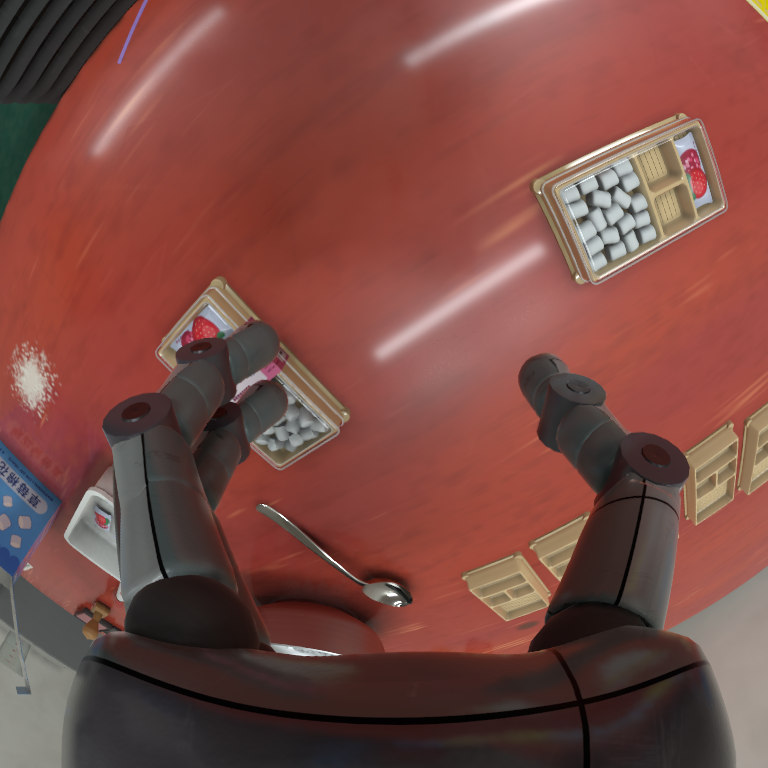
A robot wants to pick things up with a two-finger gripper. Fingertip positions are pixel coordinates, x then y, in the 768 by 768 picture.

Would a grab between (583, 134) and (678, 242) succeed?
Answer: Yes

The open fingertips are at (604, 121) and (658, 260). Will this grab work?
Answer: Yes

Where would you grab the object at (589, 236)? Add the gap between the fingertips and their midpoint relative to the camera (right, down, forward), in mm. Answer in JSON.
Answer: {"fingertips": [[607, 124], [657, 257]], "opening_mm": 82, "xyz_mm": [137, -103, 156]}

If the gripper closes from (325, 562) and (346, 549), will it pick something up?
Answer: Yes

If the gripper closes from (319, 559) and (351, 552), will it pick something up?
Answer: Yes

